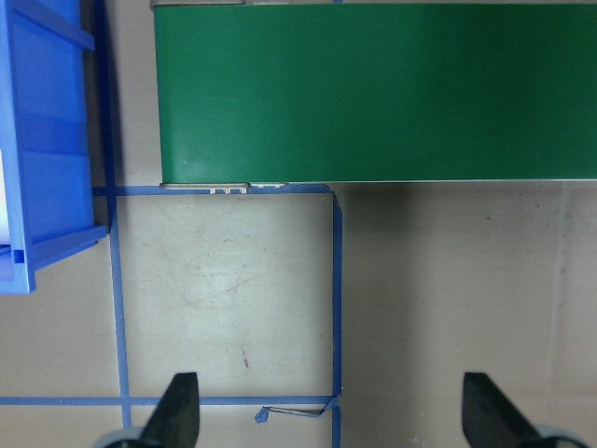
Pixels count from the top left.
### Quick one: point (350, 203) or point (303, 144), which is farther out from the camera?
point (350, 203)

### In this image, is point (134, 73) over 0.6 m away from the camera? Yes or no?
No.

### What is the distance between the camera and point (197, 340)? In metres, please. Leave out the unit.
0.483

### What depth would a depth sensor at the camera report for point (90, 135)? In metres, please. Leave out the unit.
0.451

### Report the depth value at point (380, 332). In metres, please. Leave out the unit.
0.481

### Estimate the camera's range to point (367, 289). In metres, please. Leave out the unit.
0.474

